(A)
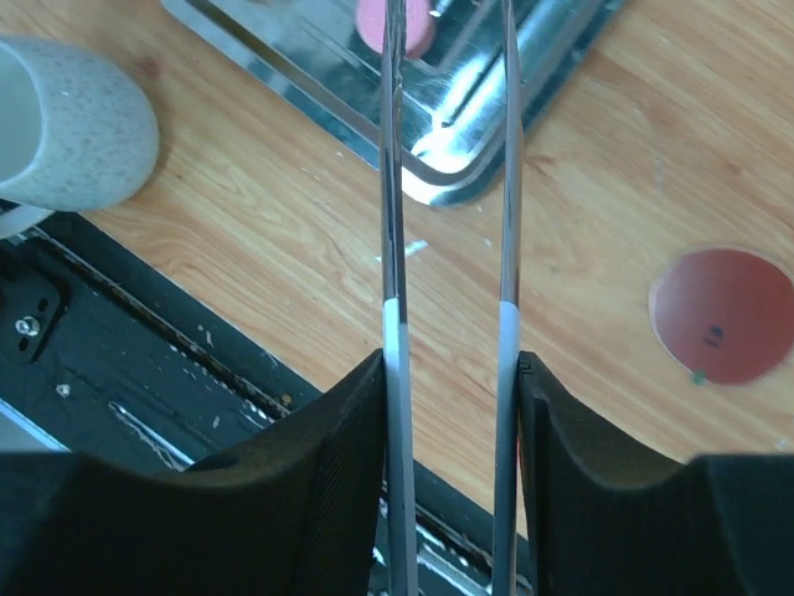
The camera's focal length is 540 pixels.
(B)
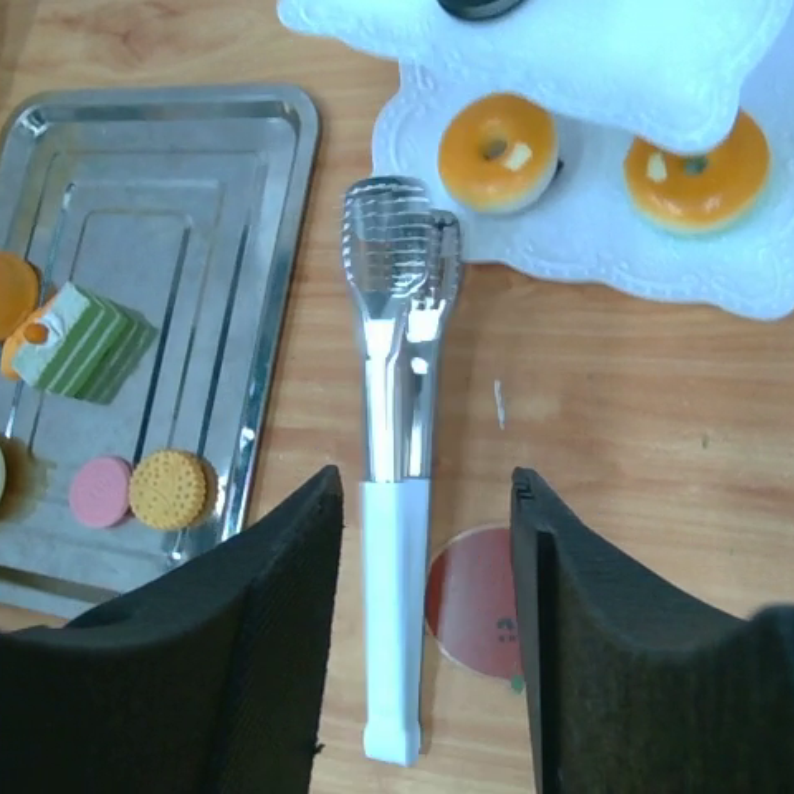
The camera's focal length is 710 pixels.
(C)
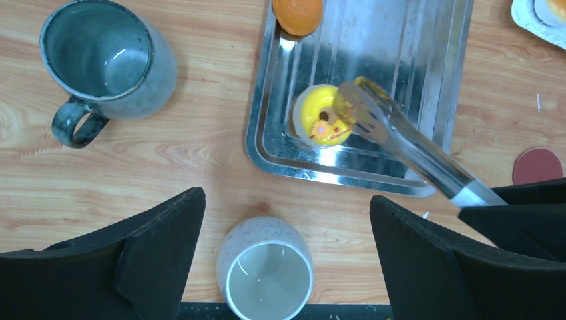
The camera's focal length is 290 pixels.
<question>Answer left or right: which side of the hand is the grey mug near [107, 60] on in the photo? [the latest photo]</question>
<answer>Left.</answer>
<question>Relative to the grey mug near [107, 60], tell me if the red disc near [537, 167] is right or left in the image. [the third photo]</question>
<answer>Right.</answer>
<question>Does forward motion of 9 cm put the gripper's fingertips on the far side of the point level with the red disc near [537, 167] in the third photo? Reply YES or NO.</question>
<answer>NO.</answer>
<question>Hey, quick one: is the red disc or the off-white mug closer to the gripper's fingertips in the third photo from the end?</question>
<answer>The red disc.</answer>
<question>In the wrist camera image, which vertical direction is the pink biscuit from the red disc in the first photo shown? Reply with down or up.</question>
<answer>Up.</answer>
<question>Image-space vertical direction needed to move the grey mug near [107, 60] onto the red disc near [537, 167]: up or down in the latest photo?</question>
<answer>Down.</answer>
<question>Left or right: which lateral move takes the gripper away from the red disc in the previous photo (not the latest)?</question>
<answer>Left.</answer>
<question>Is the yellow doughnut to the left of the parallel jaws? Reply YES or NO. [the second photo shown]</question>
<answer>NO.</answer>
